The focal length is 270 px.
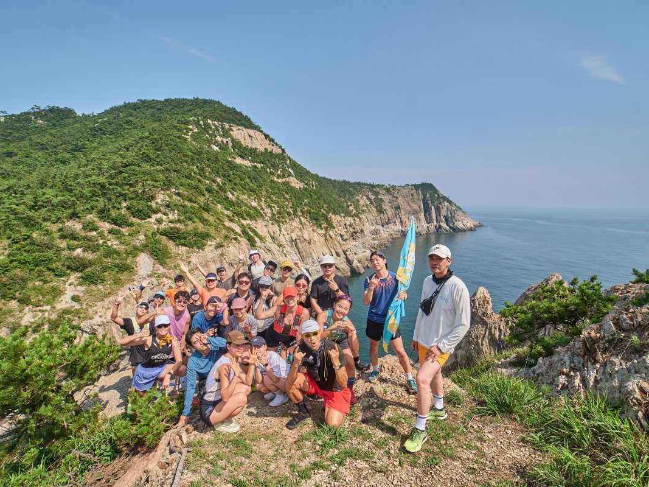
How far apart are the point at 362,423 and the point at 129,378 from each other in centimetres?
862

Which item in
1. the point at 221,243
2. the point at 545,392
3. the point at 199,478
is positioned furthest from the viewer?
the point at 221,243

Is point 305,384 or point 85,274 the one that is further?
point 85,274

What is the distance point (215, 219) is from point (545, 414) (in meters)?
32.7

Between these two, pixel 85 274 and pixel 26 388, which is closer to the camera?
pixel 26 388

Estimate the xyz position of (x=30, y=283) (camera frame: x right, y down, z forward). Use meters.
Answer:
(-20.42, 2.76, 17.69)

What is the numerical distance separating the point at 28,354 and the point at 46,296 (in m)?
19.4

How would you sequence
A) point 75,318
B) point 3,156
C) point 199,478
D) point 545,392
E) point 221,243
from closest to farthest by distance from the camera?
point 199,478 → point 545,392 → point 75,318 → point 221,243 → point 3,156

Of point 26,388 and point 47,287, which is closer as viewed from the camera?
point 26,388

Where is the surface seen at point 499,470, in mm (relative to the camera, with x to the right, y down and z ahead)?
(2317, 3042, 3804)

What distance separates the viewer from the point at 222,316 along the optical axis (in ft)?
20.3

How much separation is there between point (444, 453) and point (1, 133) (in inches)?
3184

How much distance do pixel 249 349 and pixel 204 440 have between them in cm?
163

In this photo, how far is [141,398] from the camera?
5204 millimetres

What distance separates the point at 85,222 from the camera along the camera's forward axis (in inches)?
916

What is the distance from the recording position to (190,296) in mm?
7446

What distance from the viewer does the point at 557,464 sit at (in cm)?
361

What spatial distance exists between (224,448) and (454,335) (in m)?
4.16

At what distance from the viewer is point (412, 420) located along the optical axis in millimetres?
5030

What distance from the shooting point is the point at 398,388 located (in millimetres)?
6097

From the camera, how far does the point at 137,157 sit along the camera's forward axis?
33.7 metres

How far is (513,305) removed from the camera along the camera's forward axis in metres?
8.67

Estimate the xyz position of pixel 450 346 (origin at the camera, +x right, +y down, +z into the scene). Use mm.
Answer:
(1792, 1476, 4048)
